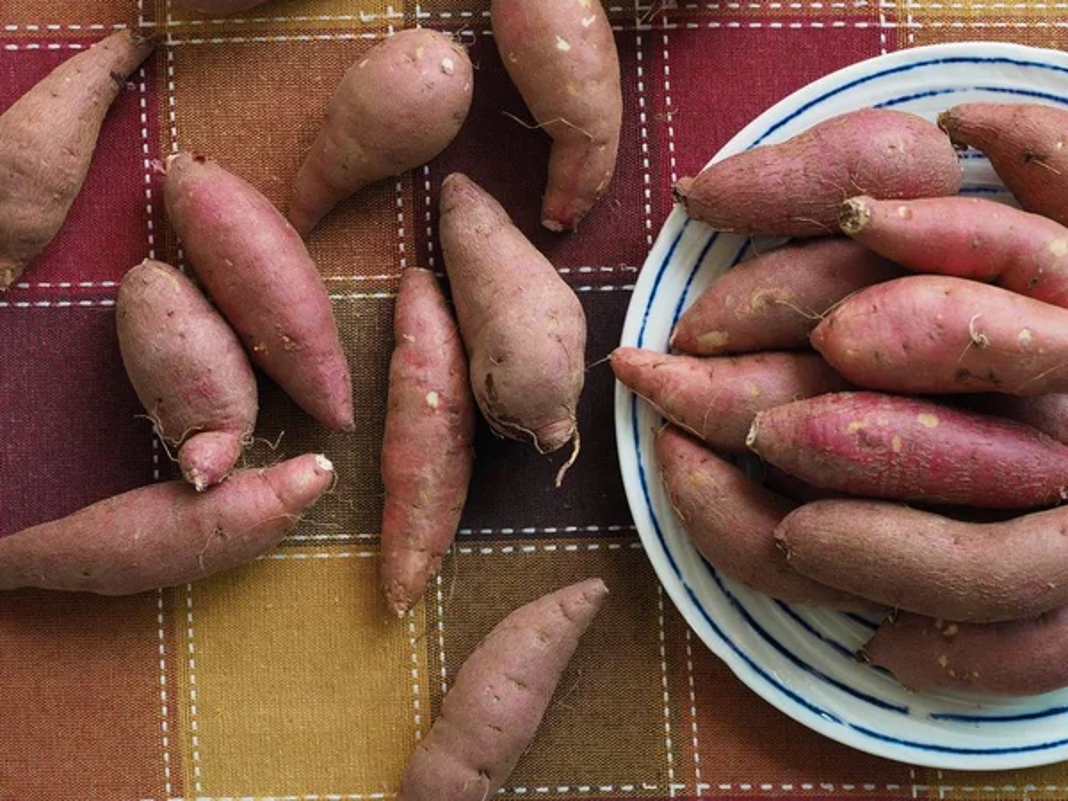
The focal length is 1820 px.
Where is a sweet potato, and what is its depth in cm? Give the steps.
Location: (424, 442)
Edges: (403, 613), (431, 275)
Apparent span = sqrt((431 - 403)^2 + (613 - 275)^2) = 339 px
Actual span ≈ 14.8 cm
Distance = focal length * actual span / apparent span = 1820 * 14.8 / 339 = 79.5 cm
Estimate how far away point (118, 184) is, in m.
0.813
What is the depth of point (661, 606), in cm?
82.1
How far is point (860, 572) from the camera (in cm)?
73.8
